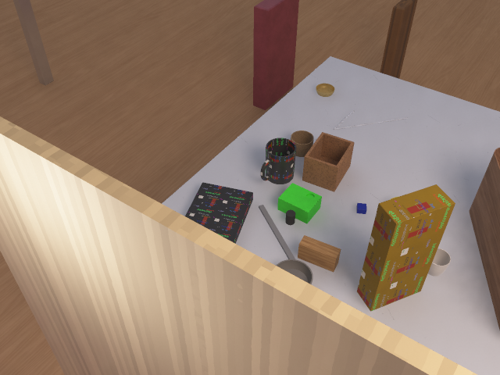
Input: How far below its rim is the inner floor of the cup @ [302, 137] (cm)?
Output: 4 centimeters
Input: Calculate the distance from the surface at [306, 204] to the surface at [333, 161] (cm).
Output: 20 centimeters
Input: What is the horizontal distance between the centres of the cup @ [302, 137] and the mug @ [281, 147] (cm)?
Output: 11 centimeters
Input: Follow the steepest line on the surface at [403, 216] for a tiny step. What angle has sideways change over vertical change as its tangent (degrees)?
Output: 89 deg
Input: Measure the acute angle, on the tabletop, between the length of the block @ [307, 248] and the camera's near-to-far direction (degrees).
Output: 63 deg
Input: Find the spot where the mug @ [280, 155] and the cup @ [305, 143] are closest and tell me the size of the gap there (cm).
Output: 5 centimeters
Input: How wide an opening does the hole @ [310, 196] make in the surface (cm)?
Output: 2 centimeters
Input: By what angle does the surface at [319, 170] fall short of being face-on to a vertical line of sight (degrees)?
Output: 90 deg
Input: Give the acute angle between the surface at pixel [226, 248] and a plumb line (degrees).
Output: 90 deg
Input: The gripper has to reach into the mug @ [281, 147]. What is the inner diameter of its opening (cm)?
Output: 7 centimeters
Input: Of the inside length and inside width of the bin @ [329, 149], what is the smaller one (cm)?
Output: 7 centimeters
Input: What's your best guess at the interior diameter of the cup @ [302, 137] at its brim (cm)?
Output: 5 centimeters
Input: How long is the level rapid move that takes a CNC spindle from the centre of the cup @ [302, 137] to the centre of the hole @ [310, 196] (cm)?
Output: 21 centimeters
